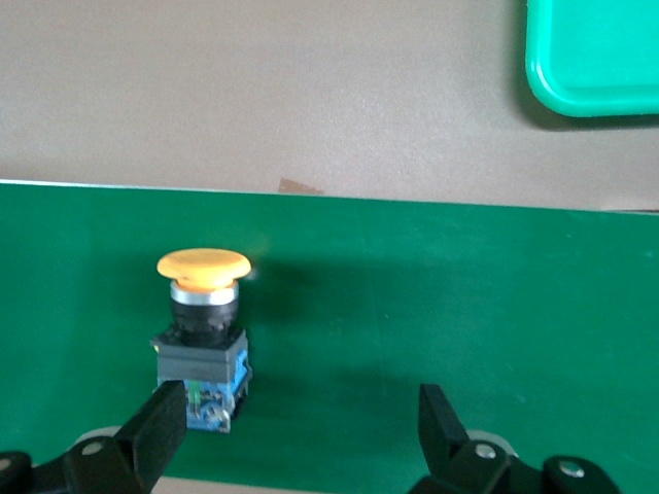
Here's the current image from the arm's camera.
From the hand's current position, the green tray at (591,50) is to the right.
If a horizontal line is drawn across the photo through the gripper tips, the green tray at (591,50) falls above it.
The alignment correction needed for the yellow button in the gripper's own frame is 44 mm to the left and 50 mm up.
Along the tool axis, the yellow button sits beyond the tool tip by 7 mm.
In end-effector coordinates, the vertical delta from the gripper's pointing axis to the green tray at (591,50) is 168 mm up.
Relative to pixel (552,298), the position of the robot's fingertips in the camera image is lower.
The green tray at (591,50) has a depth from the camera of 234 mm.
